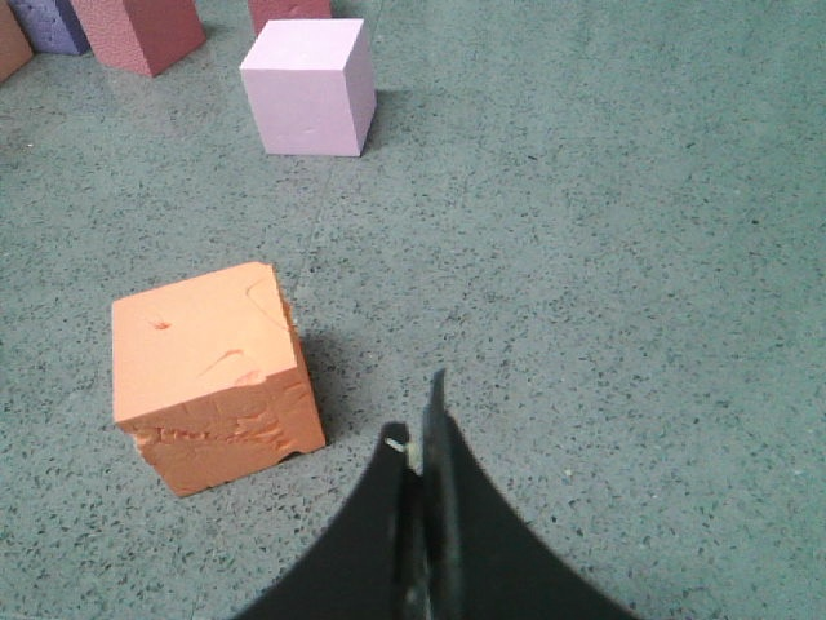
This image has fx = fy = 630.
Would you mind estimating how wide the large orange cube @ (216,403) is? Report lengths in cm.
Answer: Approx. 7 cm
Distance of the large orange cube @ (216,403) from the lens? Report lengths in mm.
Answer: Approx. 225 mm
